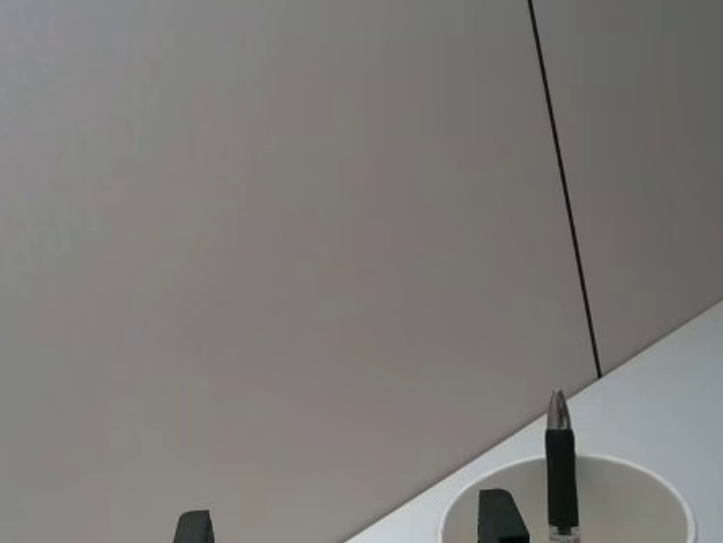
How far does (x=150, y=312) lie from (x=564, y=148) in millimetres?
328

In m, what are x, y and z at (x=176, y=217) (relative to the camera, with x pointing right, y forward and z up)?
(-0.100, 0.342, 0.029)

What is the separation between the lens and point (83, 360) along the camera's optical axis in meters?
0.320

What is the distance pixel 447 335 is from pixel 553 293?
0.106 m

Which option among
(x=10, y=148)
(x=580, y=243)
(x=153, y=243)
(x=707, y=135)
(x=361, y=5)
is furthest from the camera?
(x=707, y=135)

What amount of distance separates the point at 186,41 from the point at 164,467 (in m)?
0.231

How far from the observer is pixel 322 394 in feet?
1.302

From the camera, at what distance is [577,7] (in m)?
0.491

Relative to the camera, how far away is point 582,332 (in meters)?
0.521

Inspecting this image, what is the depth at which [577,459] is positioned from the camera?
262 millimetres

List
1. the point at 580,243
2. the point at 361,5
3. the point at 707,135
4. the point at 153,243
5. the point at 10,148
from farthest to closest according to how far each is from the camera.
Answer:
the point at 707,135
the point at 580,243
the point at 361,5
the point at 153,243
the point at 10,148

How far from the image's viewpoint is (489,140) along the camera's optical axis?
45.4cm

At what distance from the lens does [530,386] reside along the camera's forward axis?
1.620ft

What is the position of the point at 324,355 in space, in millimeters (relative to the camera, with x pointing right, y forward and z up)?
(-23, 396, -52)

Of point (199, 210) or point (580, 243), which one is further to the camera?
point (580, 243)

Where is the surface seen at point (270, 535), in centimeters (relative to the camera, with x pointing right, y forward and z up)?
(-5.6, 38.3, -16.3)

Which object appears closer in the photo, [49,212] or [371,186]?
[49,212]

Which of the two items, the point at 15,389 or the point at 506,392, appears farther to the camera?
the point at 506,392

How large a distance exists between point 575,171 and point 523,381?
16.4 cm

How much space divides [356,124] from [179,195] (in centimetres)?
11.9

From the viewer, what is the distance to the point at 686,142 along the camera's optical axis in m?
0.578

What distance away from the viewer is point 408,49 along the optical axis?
0.412 m

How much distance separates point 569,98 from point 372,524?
340 mm
